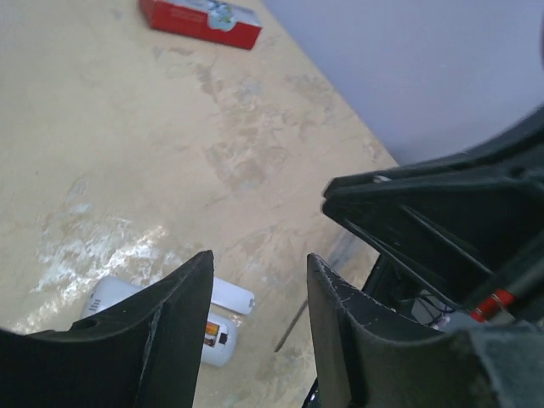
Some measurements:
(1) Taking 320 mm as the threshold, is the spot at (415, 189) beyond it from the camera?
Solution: no
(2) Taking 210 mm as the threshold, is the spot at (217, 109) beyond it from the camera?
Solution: yes
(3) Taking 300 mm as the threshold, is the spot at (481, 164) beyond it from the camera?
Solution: no
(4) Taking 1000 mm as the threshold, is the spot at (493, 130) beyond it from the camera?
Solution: no
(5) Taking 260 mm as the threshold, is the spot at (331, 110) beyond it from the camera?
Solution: yes
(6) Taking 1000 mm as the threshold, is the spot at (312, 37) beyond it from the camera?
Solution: no
